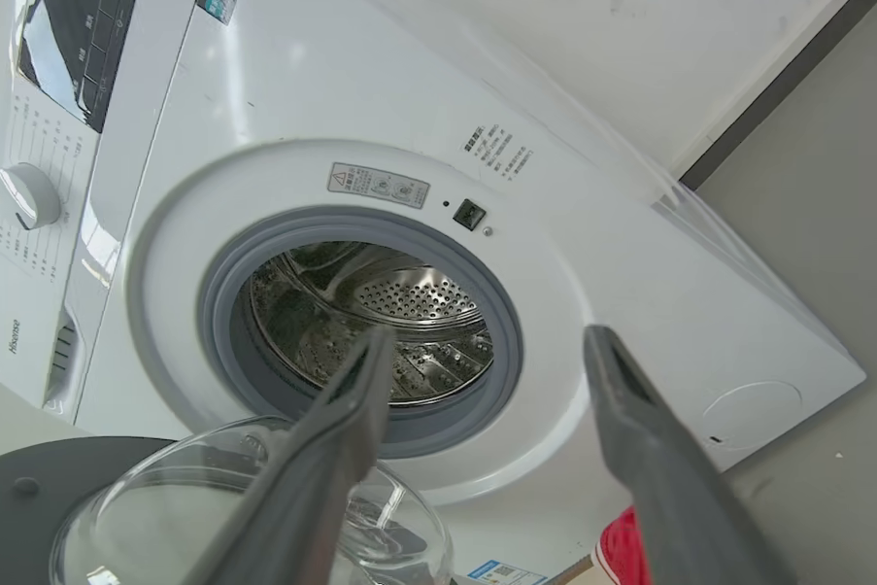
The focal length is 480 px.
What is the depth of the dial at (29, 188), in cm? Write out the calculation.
Actual span ≈ 5.4 cm
Endpoints: (18, 163), (46, 224)
Span in the image = √((46 - 18)² + (224 - 163)²) = 67 px
Distance from the camera = focal length · actual span / span in the image = 480 · 5.4 / 67 = 38.7 cm
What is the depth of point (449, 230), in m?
0.433
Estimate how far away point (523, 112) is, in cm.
35.5
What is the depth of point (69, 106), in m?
0.369
